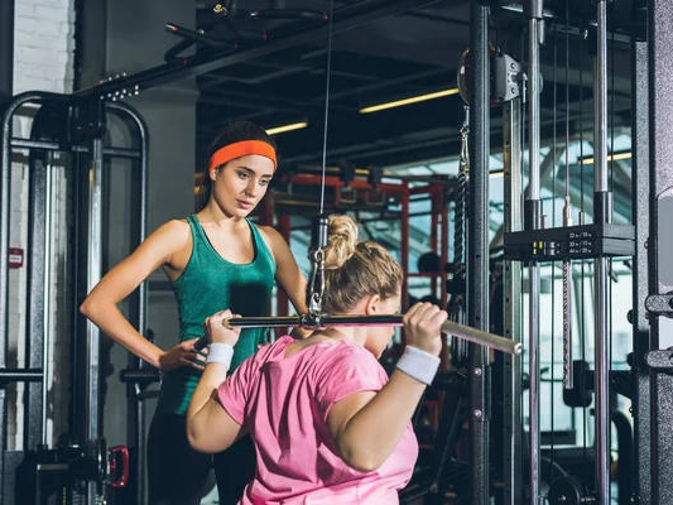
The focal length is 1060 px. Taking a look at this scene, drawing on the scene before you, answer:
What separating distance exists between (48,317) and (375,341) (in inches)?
108

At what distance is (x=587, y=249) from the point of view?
2186 mm

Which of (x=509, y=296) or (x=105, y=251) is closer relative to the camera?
(x=509, y=296)

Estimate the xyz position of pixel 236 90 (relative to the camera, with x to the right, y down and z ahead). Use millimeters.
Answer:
(-940, -1529, 10011)

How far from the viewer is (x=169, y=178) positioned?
493 centimetres

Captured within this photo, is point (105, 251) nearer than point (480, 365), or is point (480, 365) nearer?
point (480, 365)

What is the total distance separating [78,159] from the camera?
4494mm

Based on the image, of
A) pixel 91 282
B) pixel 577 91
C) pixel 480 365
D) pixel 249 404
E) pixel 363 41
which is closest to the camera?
pixel 249 404

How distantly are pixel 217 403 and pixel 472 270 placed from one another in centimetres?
72

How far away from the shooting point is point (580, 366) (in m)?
2.69

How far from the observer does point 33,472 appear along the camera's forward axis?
4314 mm

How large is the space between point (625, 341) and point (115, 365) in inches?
330

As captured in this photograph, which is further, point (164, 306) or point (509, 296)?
point (164, 306)

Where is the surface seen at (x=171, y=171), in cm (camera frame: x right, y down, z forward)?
(-77, -38, 495)

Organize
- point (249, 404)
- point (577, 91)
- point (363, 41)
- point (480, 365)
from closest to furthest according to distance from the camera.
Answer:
1. point (249, 404)
2. point (480, 365)
3. point (363, 41)
4. point (577, 91)

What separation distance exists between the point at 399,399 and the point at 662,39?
37.6 inches

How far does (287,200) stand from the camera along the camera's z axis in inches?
326

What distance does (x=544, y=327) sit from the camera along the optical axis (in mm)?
13671

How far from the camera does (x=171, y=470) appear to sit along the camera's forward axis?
2810 millimetres

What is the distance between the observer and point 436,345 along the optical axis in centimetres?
179

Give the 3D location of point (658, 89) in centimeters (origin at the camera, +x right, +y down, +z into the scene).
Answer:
(65, -33, 215)

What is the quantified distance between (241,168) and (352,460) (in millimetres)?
1249

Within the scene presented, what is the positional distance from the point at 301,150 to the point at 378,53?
14.5 ft
